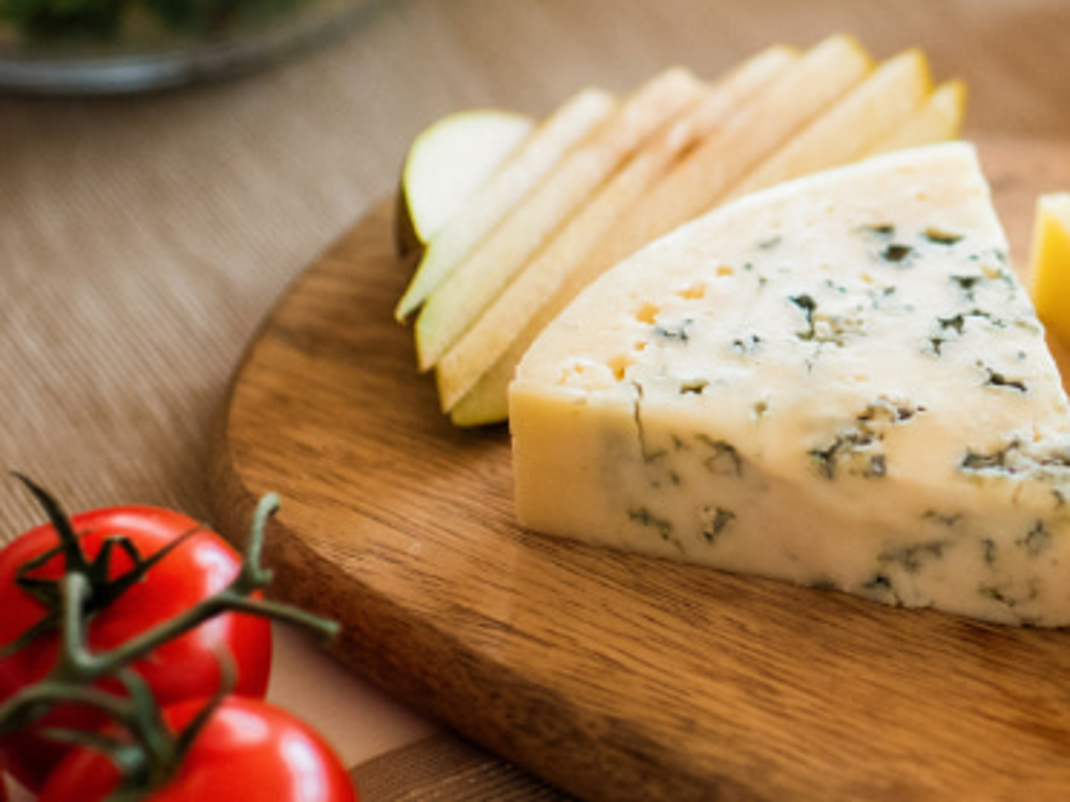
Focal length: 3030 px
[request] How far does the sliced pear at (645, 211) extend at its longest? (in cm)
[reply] I'd guess 9.6 cm.
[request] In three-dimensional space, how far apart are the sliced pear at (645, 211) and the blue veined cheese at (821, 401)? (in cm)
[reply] approx 7.4 cm
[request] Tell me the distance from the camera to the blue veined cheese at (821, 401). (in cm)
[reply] It's about 48.3 cm away.
